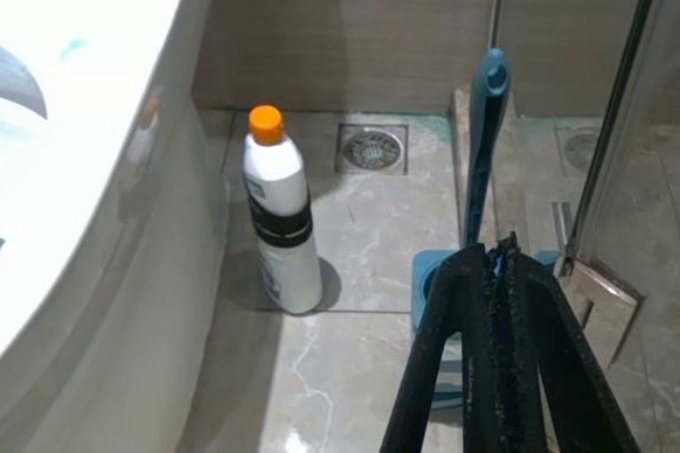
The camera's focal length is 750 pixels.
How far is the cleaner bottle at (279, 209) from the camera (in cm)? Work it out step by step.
Actual size ≈ 6.1 cm
Endpoints: (251, 214), (309, 204)
Size in pixels = √((309 - 251)² + (214 - 204)²) = 59 px
Distance = focal length × actual size / size in pixels = 750 × 6.1 / 59 = 77.5 cm
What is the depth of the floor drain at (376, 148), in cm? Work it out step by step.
Actual size ≈ 9.6 cm
Endpoints: (338, 148), (405, 149)
Size in pixels = √((405 - 338)² + (149 - 148)²) = 67 px
Distance = focal length × actual size / size in pixels = 750 × 9.6 / 67 = 107.5 cm
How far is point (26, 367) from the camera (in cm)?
41.6
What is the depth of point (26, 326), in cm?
40.6
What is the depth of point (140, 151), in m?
0.505
